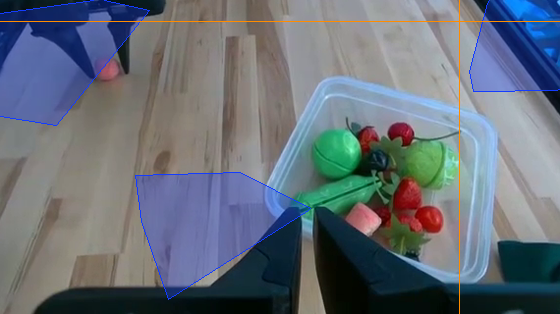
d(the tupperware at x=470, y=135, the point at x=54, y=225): 0.454 m
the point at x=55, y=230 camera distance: 0.334 m
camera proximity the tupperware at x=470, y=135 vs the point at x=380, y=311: the point at x=380, y=311
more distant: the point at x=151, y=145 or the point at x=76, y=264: the point at x=151, y=145
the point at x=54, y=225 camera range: 0.338 m
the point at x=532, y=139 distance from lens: 0.411 m
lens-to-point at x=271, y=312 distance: 0.035 m
